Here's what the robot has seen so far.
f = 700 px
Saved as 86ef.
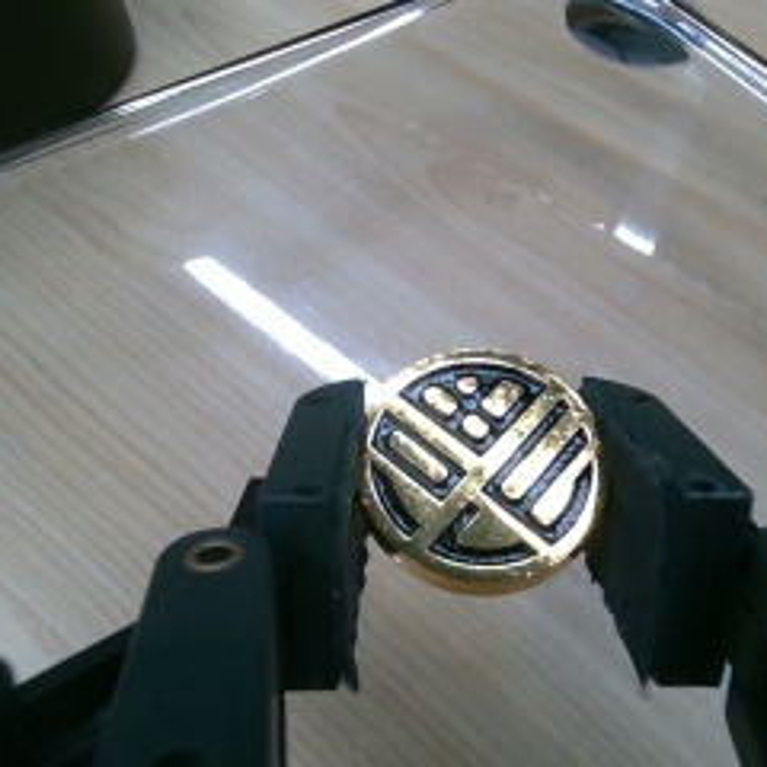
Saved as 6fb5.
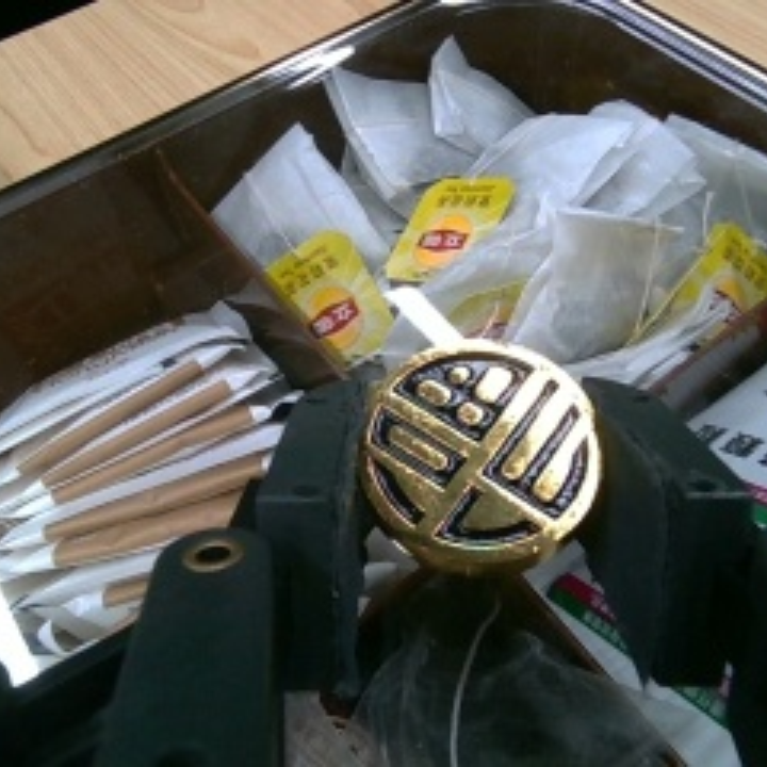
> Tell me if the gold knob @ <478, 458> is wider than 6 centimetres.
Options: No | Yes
No
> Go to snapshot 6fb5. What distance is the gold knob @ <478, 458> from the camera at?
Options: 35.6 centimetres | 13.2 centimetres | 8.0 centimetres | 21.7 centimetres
8.0 centimetres
